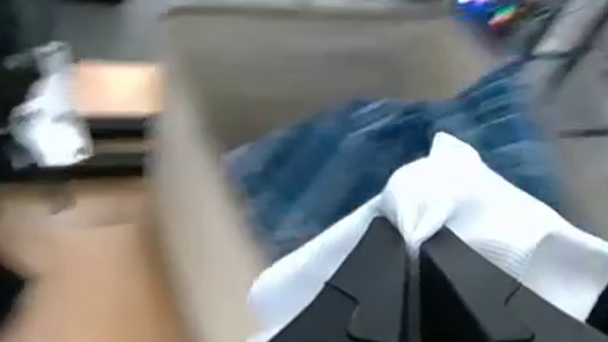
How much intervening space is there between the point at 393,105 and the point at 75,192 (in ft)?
1.014

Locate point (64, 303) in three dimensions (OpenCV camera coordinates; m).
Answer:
(-0.186, 0.103, 0.431)

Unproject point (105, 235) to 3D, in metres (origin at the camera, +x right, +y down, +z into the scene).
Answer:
(-0.176, 0.057, 0.489)

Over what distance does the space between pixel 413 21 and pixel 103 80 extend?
0.353 m

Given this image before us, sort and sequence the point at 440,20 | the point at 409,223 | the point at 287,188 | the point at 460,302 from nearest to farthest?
the point at 460,302 < the point at 409,223 < the point at 287,188 < the point at 440,20

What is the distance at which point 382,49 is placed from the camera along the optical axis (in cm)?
49.4

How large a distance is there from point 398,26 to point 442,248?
427mm

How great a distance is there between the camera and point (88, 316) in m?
0.431

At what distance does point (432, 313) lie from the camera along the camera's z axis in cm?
7.9

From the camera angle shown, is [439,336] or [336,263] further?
[336,263]

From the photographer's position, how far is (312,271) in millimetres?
113

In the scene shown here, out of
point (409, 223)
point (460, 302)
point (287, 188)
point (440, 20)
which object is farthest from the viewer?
point (440, 20)

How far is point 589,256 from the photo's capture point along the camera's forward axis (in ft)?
0.376

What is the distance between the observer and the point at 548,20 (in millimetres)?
2869

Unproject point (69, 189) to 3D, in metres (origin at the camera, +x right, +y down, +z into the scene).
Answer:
(-0.217, 0.017, 0.513)

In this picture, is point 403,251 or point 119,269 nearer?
point 403,251

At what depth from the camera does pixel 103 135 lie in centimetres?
54.3

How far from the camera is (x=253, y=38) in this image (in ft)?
1.442

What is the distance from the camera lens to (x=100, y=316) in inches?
17.08

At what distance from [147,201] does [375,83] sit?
0.252m

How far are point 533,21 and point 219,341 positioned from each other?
3049mm

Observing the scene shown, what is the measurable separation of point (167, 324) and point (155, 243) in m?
0.084

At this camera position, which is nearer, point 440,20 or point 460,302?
point 460,302
